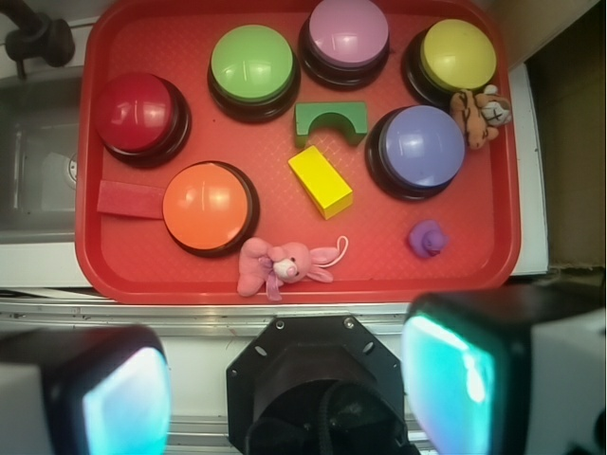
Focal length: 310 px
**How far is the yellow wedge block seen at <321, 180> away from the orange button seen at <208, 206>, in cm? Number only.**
10.0

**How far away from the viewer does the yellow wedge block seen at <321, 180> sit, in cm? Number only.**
27.6

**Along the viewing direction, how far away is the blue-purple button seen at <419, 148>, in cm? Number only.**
26.2

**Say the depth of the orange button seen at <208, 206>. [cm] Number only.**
25.7

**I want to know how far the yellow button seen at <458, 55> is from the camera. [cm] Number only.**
26.8

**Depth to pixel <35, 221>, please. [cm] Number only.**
29.2

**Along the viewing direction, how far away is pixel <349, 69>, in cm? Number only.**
27.1

